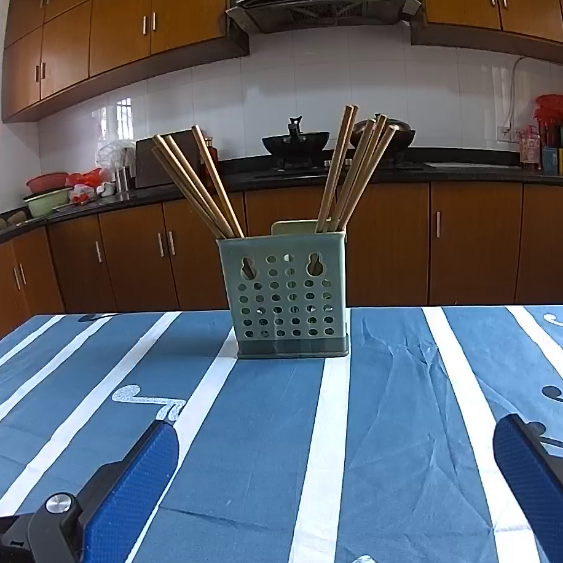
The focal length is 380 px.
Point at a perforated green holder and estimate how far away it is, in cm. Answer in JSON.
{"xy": [284, 280], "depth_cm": 40.2}
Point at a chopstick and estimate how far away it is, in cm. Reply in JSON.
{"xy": [349, 116], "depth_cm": 30.4}
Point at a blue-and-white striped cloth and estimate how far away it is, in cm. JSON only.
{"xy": [338, 546], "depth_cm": 21.3}
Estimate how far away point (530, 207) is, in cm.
147.2
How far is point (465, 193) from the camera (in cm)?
147.5
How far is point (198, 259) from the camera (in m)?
1.62
